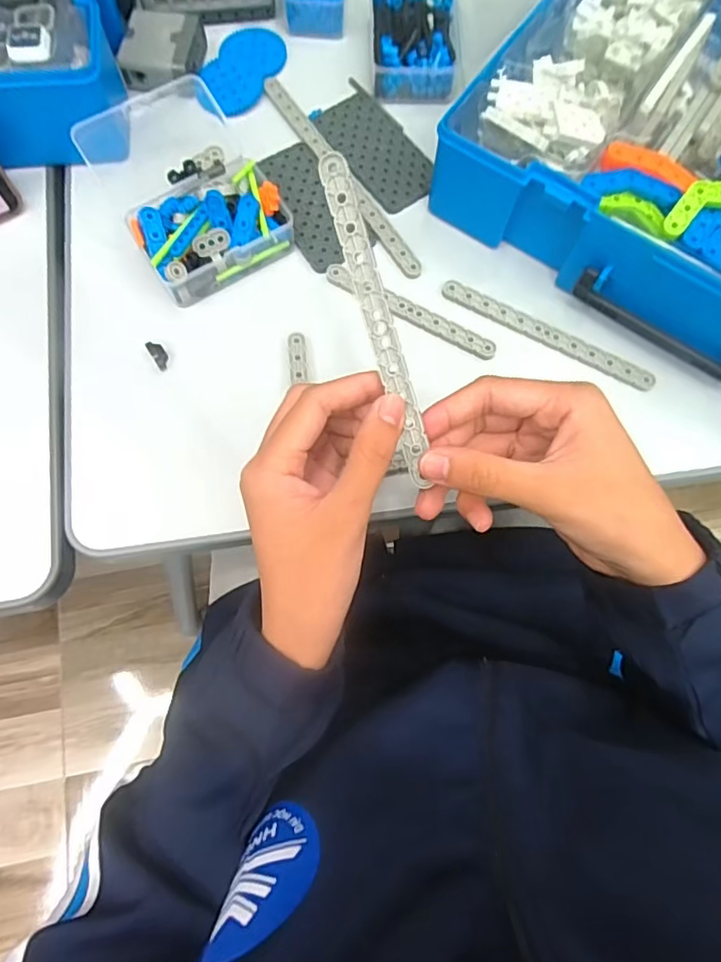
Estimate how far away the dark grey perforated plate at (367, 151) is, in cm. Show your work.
Endpoints: (338, 103), (421, 199)
Physical span ≈ 9.2 cm
Span in pixels = √((421 − 338)² + (199 − 103)²) = 127 px
Focal length ≈ 560 px
Distance from the camera = focal length × physical span ÷ span in pixels = 560 × 9.2 ÷ 127 = 40.6 cm
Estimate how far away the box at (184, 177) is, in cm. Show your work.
Endpoints: (129, 97), (241, 278)
Physical span ≈ 14.6 cm
Span in pixels = √((241 − 129)² + (278 − 97)²) = 213 px
Distance from the camera = focal length × physical span ÷ span in pixels = 560 × 14.6 ÷ 213 = 38.4 cm
